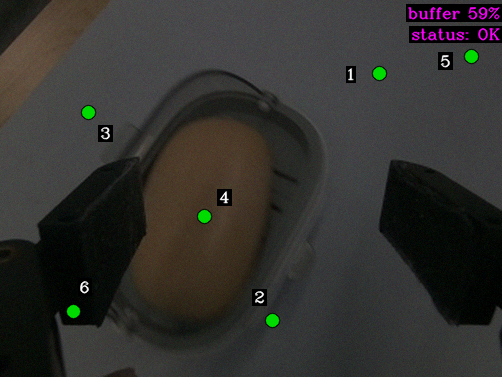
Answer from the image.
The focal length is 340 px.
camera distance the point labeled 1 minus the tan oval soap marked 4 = 6.8 cm
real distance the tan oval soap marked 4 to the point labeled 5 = 20.8 cm
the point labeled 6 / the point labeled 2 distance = 13.0 cm
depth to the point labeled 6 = 7.5 cm
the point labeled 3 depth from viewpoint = 22.1 cm
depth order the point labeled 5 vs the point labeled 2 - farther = the point labeled 5
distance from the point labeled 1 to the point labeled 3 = 19.3 cm
